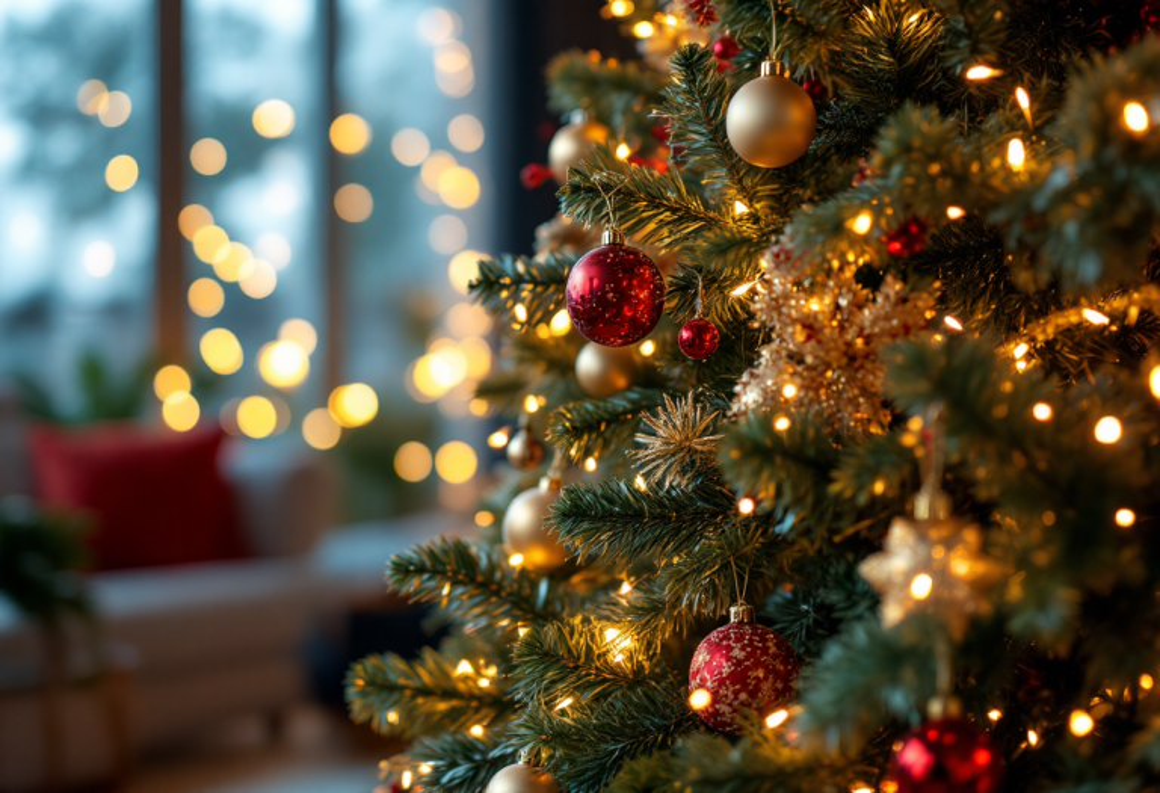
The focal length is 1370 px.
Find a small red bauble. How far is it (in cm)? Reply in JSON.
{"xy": [742, 671], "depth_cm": 91.2}
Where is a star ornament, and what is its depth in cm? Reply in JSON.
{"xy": [932, 571], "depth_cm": 77.4}
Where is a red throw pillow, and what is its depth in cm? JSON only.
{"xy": [141, 493], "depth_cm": 260.6}
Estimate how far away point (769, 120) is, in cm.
92.1
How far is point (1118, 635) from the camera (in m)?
0.795
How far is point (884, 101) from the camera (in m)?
0.970
